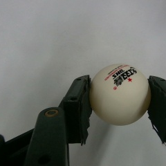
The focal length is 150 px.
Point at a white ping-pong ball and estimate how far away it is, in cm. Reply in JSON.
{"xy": [119, 94], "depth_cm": 7.3}
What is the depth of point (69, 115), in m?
0.07
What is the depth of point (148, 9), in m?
0.17
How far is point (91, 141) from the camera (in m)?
0.14
